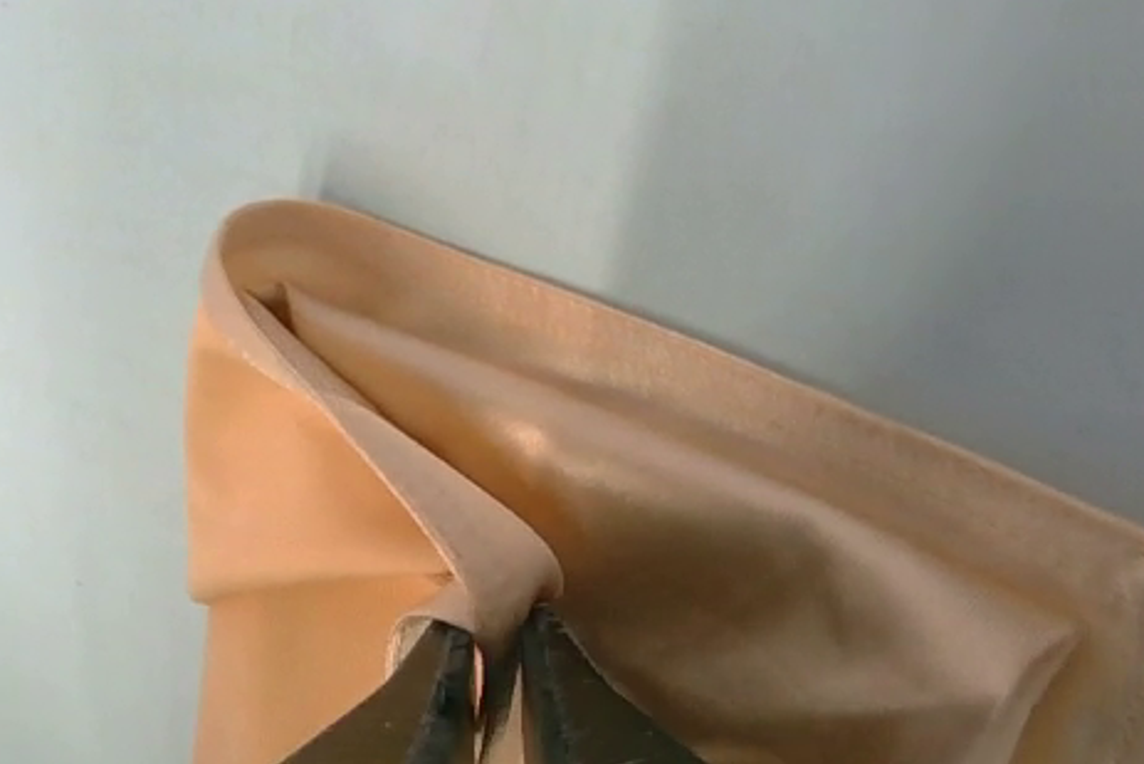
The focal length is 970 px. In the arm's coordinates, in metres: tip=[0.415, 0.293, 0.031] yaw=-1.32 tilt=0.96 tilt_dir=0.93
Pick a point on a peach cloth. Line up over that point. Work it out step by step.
Peach cloth: at (843, 604)
Where the gripper would land: (589, 568)
Gap right in the picture ~ 0.048 m
Gap up in the picture ~ 0.005 m (measured in the arm's xy plane; from this camera angle, the point appears below the landing spot)
Picture right, in the arm's axes = (cos(yaw), sin(yaw)) = (cos(-1.32), sin(-1.32)) = (0.248, -0.969)
Picture up, in the arm's axes = (-sin(yaw), cos(yaw)) = (0.969, 0.248)
Move = gap right * picture right + gap up * picture up = 0.048 * (0.248, -0.969) + 0.005 * (0.969, 0.248) = (0.017, -0.045) m
New position = tip + move = (0.415, 0.293) + (0.017, -0.045) = (0.432, 0.248) m
Distance to move = sqrt(0.017**2 + (-0.045)**2) = 0.048 m
Lined up already (within 0.02 m)? 0.048 >= 0.02, so no
